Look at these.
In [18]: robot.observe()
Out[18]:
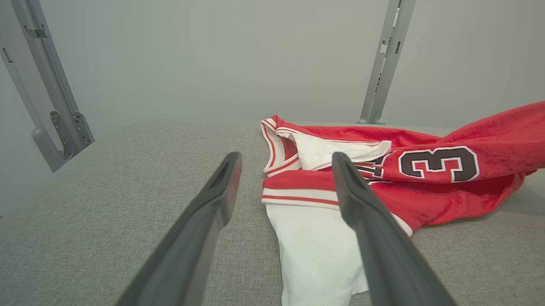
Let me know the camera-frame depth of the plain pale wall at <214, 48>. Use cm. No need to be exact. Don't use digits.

Sixty-six centimetres.

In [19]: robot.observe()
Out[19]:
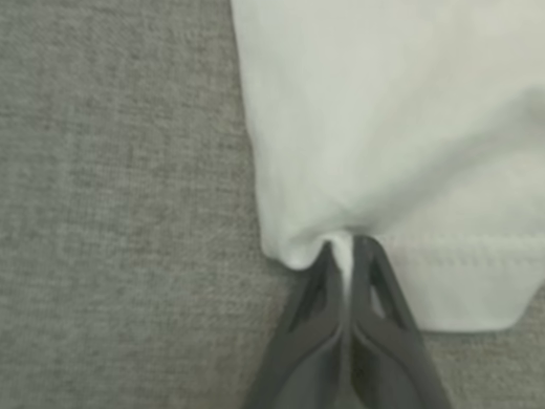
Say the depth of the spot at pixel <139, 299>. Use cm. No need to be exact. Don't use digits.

Nine centimetres.

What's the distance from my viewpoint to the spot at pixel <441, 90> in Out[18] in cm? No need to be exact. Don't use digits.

Seventy-three centimetres.

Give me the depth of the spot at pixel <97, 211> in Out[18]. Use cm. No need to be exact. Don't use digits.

Twenty-five centimetres.

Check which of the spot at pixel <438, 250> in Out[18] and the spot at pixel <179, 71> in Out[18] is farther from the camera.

The spot at pixel <179, 71> in Out[18].

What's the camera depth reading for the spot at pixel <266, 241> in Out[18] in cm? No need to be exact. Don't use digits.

Twenty-two centimetres.

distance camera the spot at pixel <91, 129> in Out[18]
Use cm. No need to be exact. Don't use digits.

Eighty centimetres.

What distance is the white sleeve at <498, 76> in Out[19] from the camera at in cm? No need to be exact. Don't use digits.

Nine centimetres.

